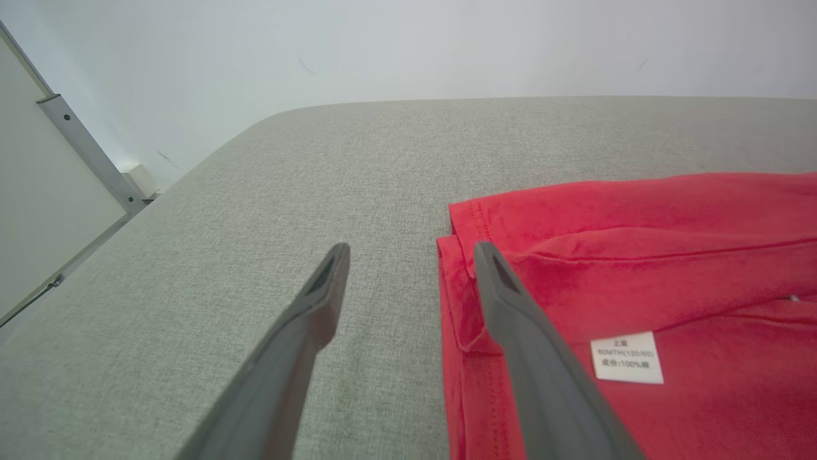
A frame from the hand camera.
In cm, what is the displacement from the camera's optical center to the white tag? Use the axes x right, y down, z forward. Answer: [9.3, 4.8, 13.1]
